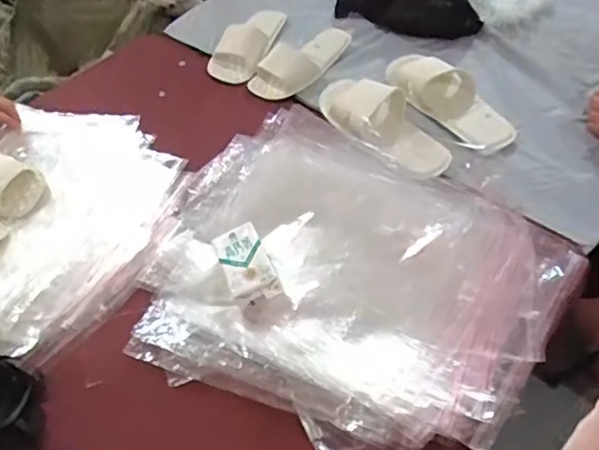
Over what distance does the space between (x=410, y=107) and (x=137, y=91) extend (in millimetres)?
490

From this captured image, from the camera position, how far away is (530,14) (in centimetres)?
103.6

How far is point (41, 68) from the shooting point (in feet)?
4.876

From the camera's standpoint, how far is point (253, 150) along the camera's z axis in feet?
2.786

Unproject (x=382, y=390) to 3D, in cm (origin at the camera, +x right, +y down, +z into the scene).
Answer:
(9.3, 18.6, 61.1)

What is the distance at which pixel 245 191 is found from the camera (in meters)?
0.813

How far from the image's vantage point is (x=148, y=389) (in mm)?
656

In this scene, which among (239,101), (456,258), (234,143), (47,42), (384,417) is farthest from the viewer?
(47,42)

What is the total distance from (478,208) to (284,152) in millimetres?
291

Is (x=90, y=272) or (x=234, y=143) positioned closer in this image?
(x=90, y=272)

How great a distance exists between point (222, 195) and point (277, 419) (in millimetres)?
343

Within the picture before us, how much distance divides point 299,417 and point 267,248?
0.244 m

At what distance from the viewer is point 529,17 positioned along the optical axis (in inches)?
40.79

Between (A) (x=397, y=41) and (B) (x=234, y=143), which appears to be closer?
(B) (x=234, y=143)

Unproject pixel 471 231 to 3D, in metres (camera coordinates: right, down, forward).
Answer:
(0.221, 0.008, 0.697)

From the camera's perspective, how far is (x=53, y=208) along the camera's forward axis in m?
0.833

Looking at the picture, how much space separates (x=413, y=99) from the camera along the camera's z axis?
908mm

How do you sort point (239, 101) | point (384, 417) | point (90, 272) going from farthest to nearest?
1. point (239, 101)
2. point (90, 272)
3. point (384, 417)

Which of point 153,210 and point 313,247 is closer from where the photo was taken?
point 313,247

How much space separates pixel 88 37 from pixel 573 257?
48.90 inches

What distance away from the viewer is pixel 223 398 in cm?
64.1

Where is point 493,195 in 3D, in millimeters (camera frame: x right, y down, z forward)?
(259, -39, 727)

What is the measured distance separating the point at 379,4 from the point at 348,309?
25.83 inches
